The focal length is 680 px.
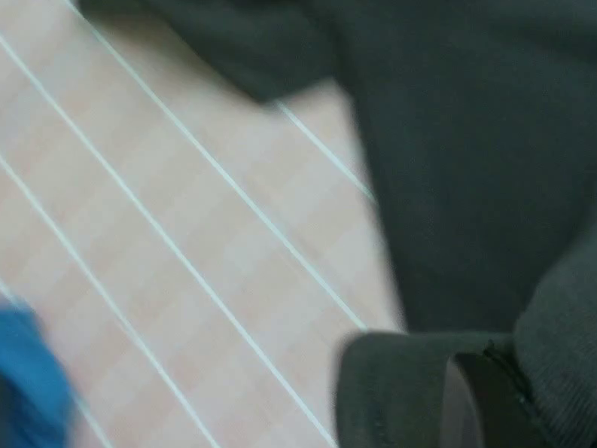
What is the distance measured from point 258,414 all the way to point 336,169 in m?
0.13

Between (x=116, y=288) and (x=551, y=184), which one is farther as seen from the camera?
(x=116, y=288)

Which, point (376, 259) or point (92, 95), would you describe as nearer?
point (376, 259)

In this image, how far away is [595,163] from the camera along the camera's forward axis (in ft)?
1.08

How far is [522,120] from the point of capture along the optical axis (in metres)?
0.34

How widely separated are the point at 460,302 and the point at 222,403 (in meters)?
0.13

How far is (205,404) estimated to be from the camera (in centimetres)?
35.3

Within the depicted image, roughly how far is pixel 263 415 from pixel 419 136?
6.42 inches

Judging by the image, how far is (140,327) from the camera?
373 millimetres

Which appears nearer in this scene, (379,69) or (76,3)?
(379,69)

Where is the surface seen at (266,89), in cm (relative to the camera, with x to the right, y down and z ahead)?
(-1.8, -7.5, 38.0)

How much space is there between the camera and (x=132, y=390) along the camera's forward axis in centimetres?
36.7

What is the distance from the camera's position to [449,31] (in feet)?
1.20

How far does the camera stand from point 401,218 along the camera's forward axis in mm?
346

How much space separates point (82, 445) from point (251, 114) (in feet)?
0.68

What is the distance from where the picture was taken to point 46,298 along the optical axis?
1.291ft

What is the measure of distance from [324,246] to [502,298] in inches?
3.51

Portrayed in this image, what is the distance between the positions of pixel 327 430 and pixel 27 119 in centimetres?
26.6

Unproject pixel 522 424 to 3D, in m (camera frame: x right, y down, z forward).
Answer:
(0.031, 0.028, 0.096)

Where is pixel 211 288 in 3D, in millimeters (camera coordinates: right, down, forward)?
(-47, 35, 365)

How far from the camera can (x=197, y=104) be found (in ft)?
1.28
